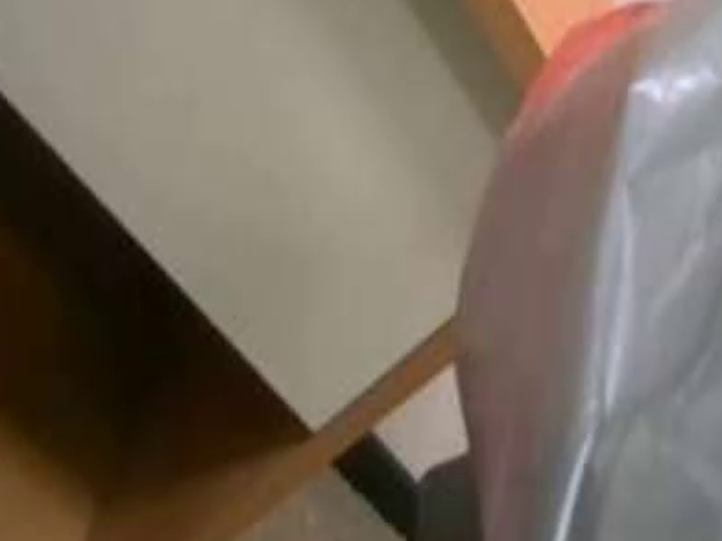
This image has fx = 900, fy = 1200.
Query: what depth is the spot at (137, 455) at
Result: 58.4 cm
Query: Estimate the depth separation of the spot at (218, 364) relative to the spot at (300, 324).
Result: 17.1 cm
Query: How far is the spot at (277, 180) from me, looking through this camera?
Result: 35.8 cm
Query: From this vantage point, how far off is the spot at (383, 205)?
Result: 35.8 cm
Query: quick q: the spot at (47, 257) farther from cam than the spot at (300, 161)?
Result: Yes
Query: Please compute the straight-line distance between the spot at (277, 180) and the spot at (383, 205).
Result: 4.1 cm
